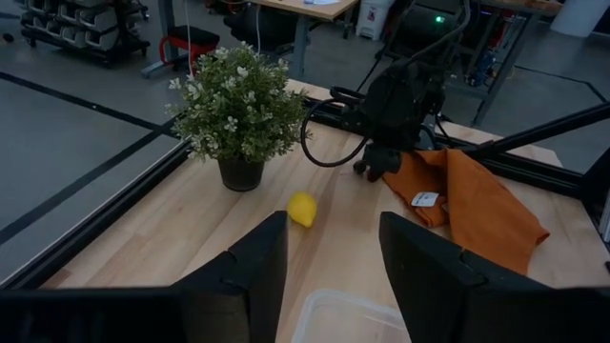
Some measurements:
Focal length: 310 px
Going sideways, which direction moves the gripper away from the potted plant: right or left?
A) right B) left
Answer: A)
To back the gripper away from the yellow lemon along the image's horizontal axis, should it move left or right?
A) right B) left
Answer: A)
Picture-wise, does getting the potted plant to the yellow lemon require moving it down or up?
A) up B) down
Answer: B)
